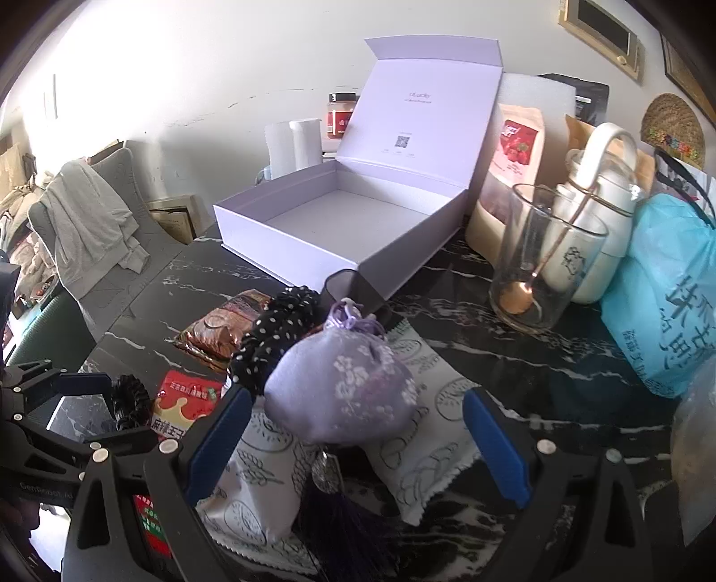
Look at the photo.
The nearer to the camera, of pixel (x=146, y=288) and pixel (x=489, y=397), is pixel (x=489, y=397).
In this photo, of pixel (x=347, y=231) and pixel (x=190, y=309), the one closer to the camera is pixel (x=190, y=309).
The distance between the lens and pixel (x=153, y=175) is 75 centimeters.
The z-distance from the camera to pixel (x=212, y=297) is 25 centimeters.
